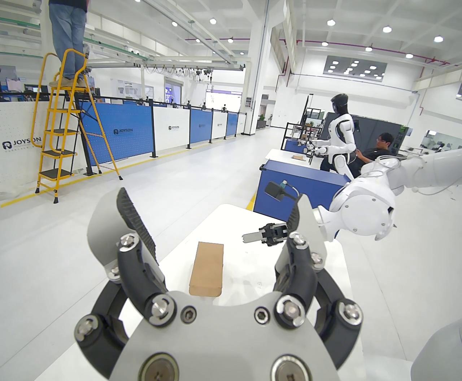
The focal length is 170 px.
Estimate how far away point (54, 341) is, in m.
0.798
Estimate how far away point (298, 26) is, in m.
5.294
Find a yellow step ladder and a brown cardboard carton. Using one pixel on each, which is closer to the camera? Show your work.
Yellow step ladder: at (55, 175), depth ≈ 195.5 cm
Brown cardboard carton: at (206, 282), depth ≈ 42.7 cm
Depths: 42.7 < 195.5
Closer: brown cardboard carton
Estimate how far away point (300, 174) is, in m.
1.201
